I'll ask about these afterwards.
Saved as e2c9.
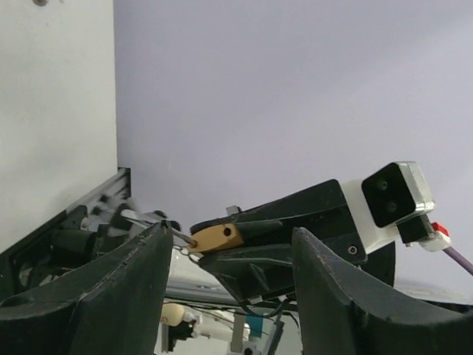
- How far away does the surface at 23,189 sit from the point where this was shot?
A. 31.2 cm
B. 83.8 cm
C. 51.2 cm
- C
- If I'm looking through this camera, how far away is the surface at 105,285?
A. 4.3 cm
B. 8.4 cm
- B
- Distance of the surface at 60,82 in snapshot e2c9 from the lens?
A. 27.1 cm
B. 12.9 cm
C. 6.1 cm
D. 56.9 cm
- D
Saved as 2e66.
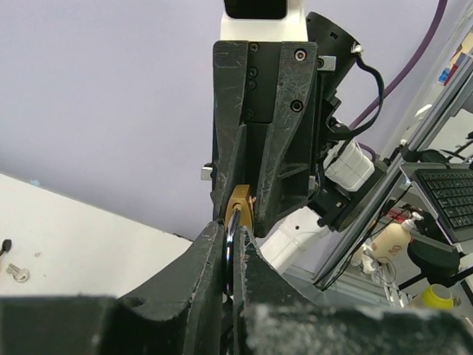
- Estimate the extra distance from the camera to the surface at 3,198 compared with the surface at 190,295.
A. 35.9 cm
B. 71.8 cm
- B
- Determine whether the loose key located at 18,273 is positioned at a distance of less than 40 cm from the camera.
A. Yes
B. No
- B
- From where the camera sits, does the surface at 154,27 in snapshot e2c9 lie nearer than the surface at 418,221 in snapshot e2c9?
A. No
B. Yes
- A
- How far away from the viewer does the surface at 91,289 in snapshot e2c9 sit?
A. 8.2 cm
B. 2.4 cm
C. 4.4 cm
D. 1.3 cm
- A
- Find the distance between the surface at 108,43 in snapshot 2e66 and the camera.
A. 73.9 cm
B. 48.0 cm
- A
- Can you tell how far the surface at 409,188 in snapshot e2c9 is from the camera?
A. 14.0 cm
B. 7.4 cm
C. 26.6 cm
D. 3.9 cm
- C
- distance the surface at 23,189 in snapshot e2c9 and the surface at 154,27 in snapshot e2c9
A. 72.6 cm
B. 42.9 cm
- B
